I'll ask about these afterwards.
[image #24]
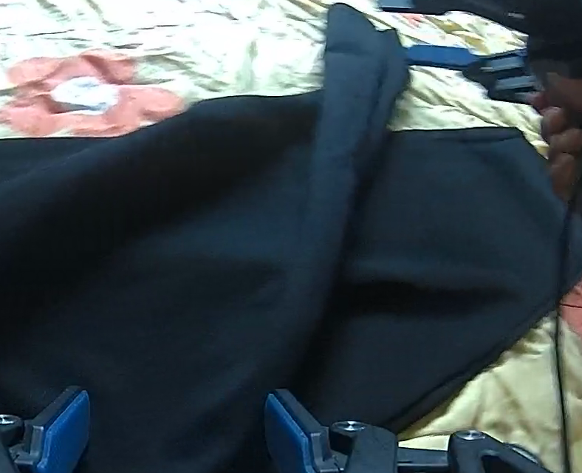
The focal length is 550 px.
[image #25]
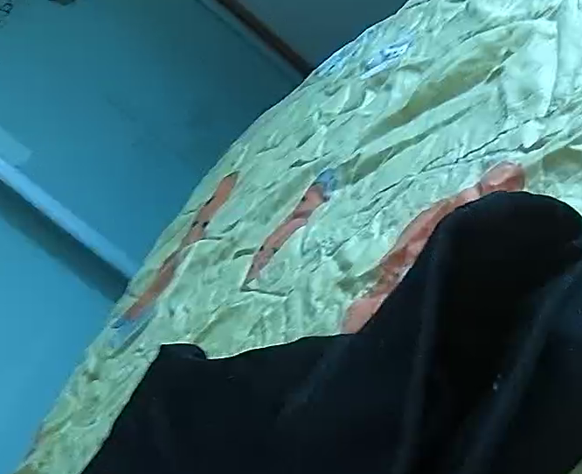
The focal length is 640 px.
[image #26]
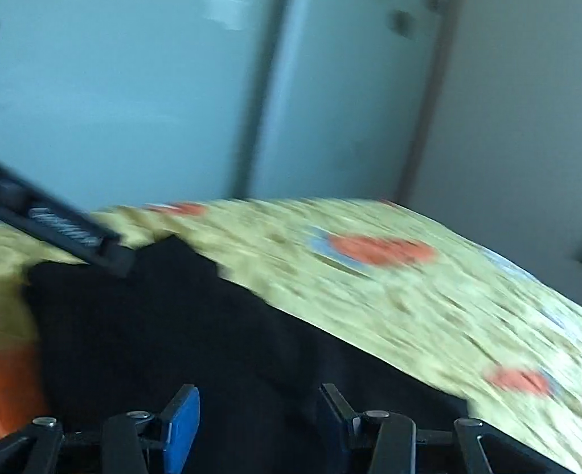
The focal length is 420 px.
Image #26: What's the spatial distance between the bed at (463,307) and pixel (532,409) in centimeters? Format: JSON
{"value_cm": 17.1}

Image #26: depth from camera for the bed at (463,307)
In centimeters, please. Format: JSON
{"value_cm": 45.9}

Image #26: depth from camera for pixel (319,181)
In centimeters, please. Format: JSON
{"value_cm": 128.6}

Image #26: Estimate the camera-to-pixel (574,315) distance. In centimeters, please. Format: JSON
{"value_cm": 55.3}

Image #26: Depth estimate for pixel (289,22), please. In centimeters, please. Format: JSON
{"value_cm": 94.1}

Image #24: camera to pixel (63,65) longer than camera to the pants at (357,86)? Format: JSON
{"value": false}

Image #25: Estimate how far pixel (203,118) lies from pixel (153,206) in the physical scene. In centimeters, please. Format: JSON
{"value_cm": 27.1}

